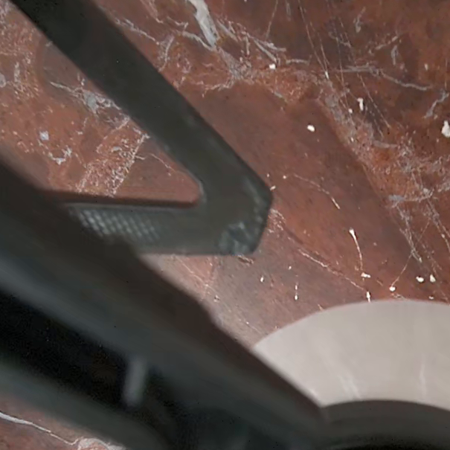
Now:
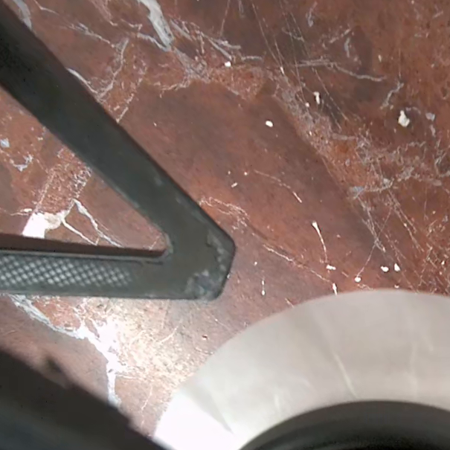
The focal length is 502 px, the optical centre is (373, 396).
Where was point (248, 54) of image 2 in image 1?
[293, 57]
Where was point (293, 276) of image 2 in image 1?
[327, 282]
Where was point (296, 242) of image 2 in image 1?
[332, 248]
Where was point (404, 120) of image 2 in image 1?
[447, 131]
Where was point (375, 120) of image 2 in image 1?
[418, 129]
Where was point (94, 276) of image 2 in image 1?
moved
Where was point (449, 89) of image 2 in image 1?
out of view
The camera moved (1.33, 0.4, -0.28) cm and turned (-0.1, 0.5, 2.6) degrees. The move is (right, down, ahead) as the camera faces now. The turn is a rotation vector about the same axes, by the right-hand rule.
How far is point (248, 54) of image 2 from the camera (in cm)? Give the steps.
Same point in image 1: (293, 57)
Lens distortion: small, but non-square pixels can throw off triangulation
Depth by eye ≈ 23.6 cm
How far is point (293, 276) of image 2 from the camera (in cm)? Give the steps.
Same point in image 1: (327, 282)
Lens distortion: small, but non-square pixels can throw off triangulation
Depth by eye ≈ 25.7 cm
